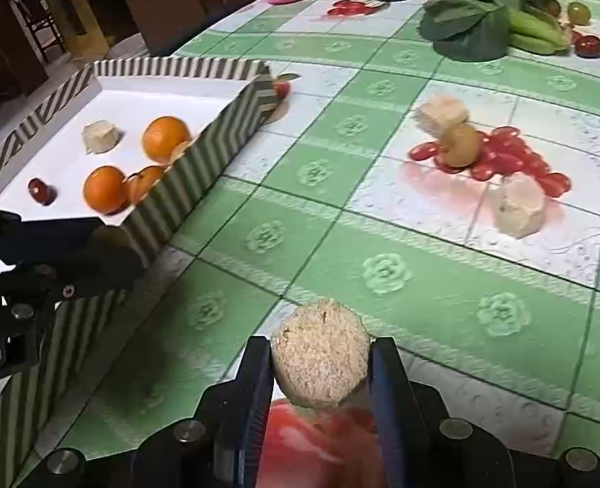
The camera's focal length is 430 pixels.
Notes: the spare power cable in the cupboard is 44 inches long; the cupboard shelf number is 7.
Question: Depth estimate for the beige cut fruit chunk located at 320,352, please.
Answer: roughly 11.1 centimetres

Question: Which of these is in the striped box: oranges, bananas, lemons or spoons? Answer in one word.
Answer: Oranges

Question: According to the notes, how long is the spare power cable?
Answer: 44 inches

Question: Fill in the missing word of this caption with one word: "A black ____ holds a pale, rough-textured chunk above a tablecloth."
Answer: gripper

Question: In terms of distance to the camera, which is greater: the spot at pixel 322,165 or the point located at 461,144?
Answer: the spot at pixel 322,165

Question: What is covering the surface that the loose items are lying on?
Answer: A green and white patterned tablecloth

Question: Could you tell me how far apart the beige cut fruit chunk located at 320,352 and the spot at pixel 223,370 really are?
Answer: roughly 8.4 centimetres

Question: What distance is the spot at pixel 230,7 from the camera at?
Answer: roughly 49.3 centimetres

